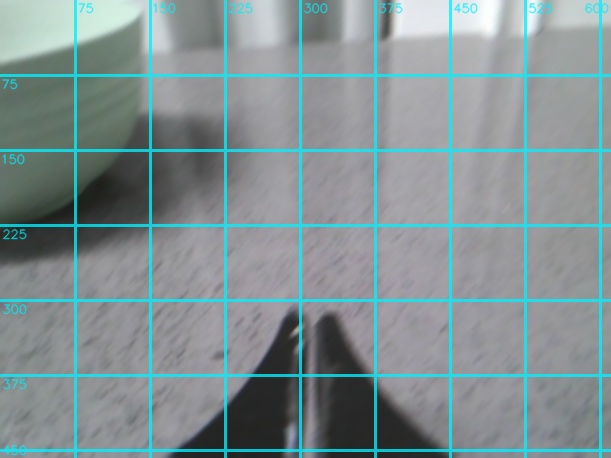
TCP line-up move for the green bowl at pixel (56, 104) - Left: 0.112 metres, up: 0.045 metres.
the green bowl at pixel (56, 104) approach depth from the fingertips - 0.118 metres.
